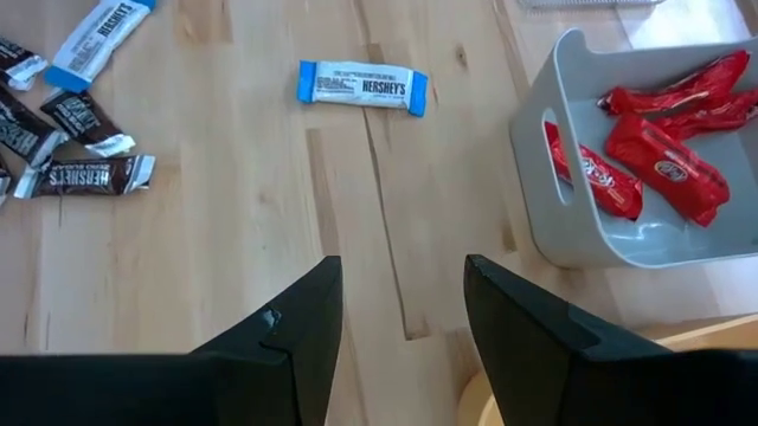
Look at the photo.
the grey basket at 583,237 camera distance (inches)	8.0
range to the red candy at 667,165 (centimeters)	25.9
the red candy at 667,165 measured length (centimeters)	8.5
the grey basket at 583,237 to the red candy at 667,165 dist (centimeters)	11.4
